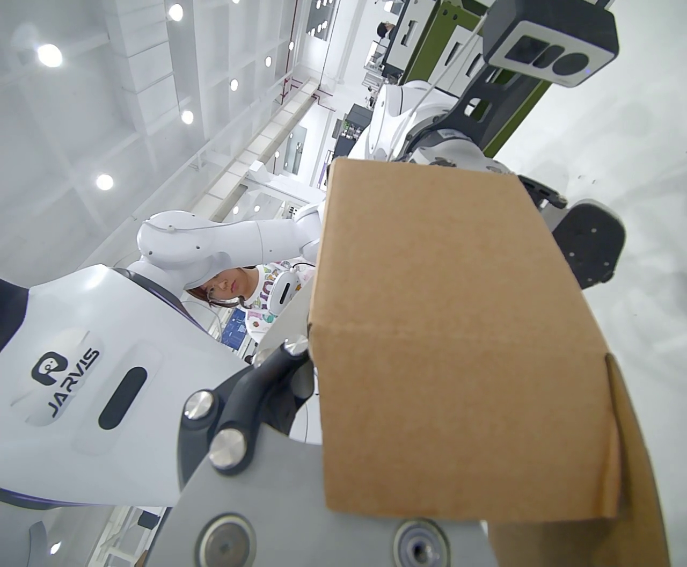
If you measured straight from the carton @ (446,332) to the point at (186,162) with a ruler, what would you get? Estimated: 5.45 m.
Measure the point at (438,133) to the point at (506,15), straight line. Just about 0.10 m.
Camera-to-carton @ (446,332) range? Approximately 0.06 m.
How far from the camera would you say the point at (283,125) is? The camera is 5.60 m from the point at (283,125).
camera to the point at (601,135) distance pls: 0.24 m from the camera.
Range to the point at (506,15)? Looks like 0.12 m.
